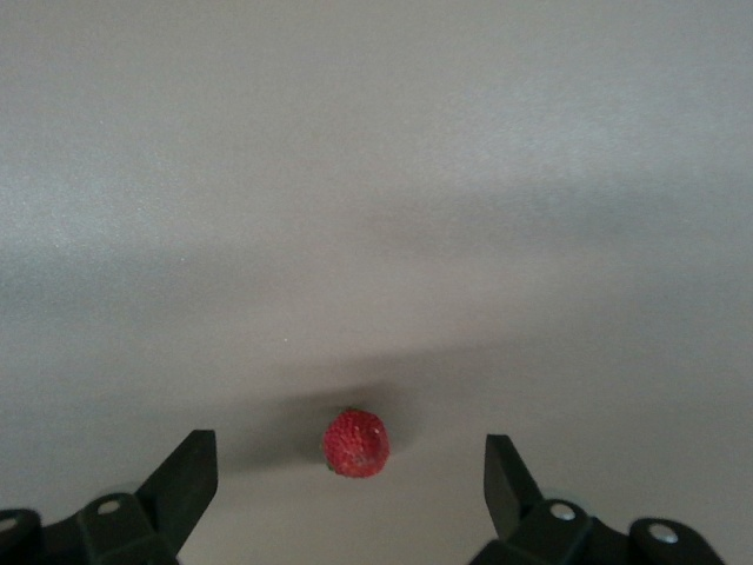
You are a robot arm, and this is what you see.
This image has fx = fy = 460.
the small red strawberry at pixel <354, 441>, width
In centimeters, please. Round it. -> 3 centimeters
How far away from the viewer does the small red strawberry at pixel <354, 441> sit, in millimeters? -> 200 millimeters
